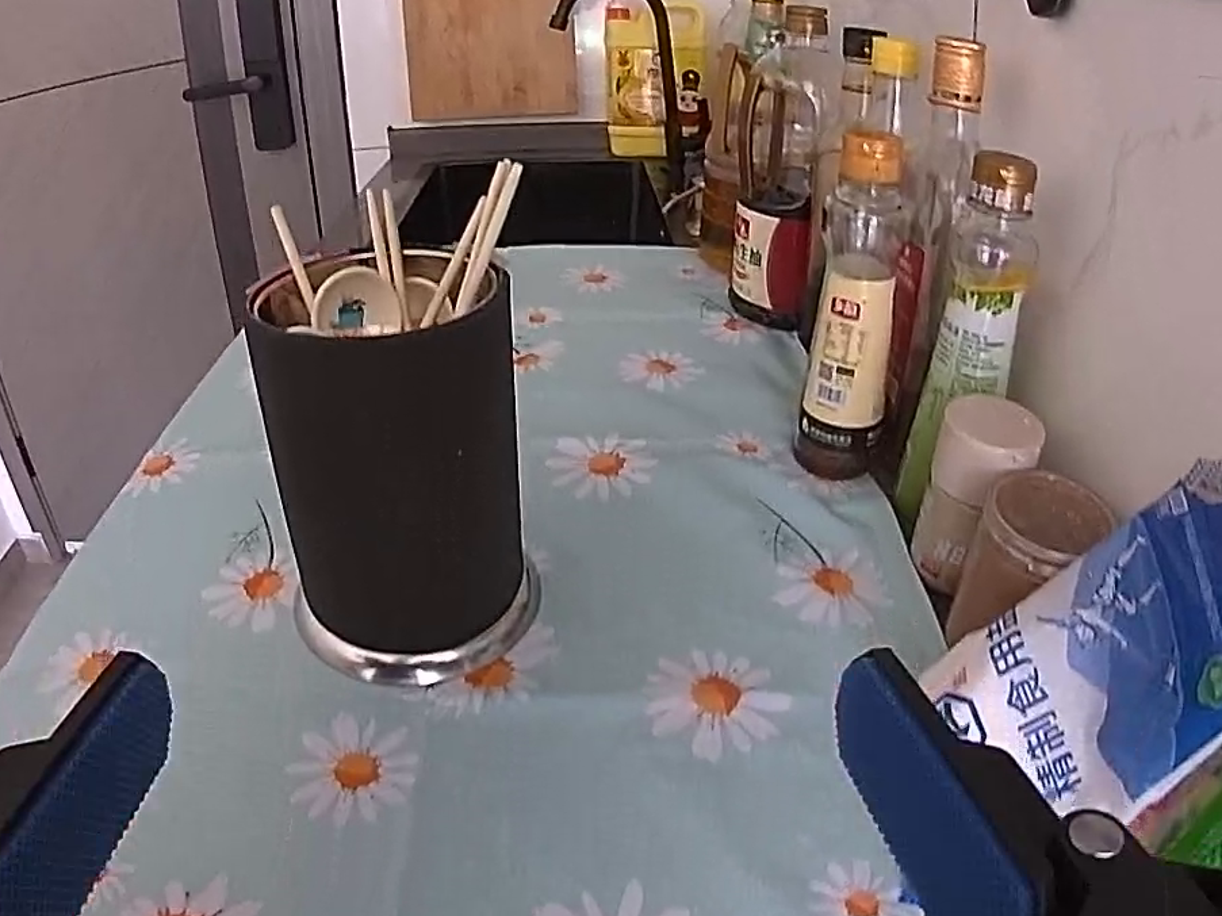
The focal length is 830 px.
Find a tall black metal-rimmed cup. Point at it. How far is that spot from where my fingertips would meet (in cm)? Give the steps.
Where the fingertips would meet: at (506, 662), depth: about 12.9 cm
Tall black metal-rimmed cup: at (390, 434), depth: about 30.1 cm
Ahead = object depth - fingertip depth = 30.1 - 12.9 = 17.2 cm
Right of the fingertips: about -4.1 cm
Down from the fingertips: about -3.6 cm
Straight-line distance = sqrt(ahead^2 + right^2 + down^2) = sqrt(17.2^2 + (-4.1)^2 + (-3.6)^2) = 18.0 cm
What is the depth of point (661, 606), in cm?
39.0
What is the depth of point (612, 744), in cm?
32.1
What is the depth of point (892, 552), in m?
0.400
